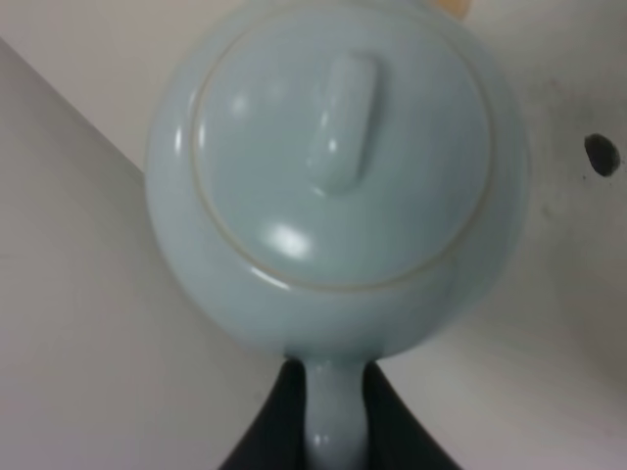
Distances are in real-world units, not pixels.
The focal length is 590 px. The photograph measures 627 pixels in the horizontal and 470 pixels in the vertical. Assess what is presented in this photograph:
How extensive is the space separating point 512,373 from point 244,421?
0.157 metres

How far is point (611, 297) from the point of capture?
0.225m

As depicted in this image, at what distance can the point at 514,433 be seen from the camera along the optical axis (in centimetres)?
29.9

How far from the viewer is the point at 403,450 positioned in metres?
0.087

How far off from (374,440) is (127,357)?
30.0cm

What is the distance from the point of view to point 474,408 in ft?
1.028

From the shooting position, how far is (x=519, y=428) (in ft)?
0.968

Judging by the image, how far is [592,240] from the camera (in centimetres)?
21.8

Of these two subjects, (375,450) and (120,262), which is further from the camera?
(120,262)

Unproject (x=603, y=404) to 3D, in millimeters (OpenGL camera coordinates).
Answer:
(119, -70, -250)

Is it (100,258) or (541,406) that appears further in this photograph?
(100,258)

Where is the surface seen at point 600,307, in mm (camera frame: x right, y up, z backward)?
(109, -28, -232)

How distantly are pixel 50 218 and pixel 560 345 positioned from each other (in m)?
0.330

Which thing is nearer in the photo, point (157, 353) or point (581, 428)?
point (581, 428)

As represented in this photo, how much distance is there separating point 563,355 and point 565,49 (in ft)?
0.435

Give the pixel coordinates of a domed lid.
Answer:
[392, 196]

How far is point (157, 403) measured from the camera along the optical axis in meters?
0.350

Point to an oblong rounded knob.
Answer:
[343, 121]

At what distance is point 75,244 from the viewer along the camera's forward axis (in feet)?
1.315
